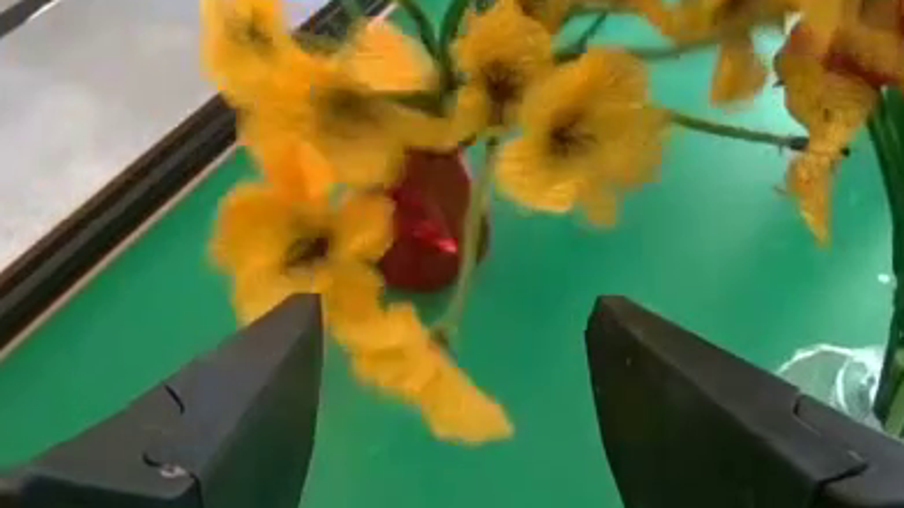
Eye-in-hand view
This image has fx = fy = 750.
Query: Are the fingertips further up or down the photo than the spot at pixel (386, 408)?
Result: Up
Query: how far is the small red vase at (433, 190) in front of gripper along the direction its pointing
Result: About 0.214 m
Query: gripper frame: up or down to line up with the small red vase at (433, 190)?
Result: Down
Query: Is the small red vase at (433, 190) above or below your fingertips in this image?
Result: Above
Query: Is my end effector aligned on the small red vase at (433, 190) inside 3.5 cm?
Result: No
